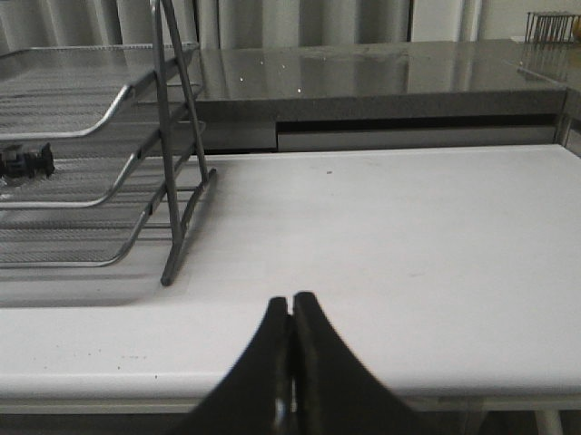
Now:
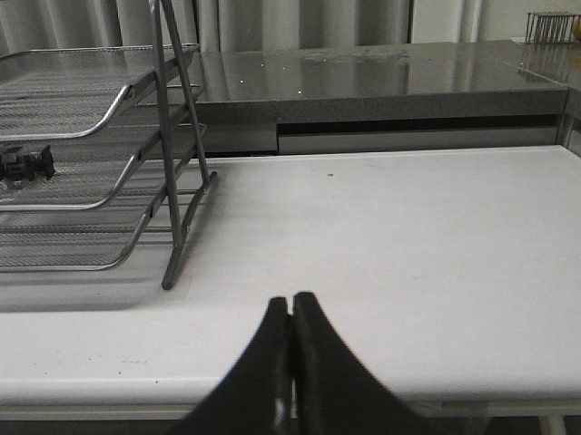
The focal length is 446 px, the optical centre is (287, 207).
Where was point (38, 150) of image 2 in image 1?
[38, 148]
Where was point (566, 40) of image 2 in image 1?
[565, 39]
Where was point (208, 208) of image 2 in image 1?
[207, 205]
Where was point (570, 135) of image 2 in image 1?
[568, 134]
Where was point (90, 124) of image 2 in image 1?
[90, 123]
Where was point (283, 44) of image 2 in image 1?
[283, 42]
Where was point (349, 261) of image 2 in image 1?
[348, 258]
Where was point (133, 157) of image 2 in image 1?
[133, 155]
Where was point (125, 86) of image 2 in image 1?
[126, 86]
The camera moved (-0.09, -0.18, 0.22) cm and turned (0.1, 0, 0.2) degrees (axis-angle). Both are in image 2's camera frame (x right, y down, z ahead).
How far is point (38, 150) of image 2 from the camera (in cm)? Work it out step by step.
In image 1: (38, 148)
Lens distortion: small
Without the rotation = (38, 148) rotated by (-0.1, 0, -0.2) degrees = (38, 150)
Shift in x = 38 − 38 = 0 px, too small to triangulate
Depth by eye ≈ 41.0 cm
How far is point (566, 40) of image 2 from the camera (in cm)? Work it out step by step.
In image 1: (565, 39)
Lens distortion: small
Without the rotation = (565, 39) rotated by (-0.1, 0, -0.2) degrees = (564, 39)
Shift in x = 564 − 566 = -2 px, too small to triangulate
Depth by eye ≈ 111.8 cm
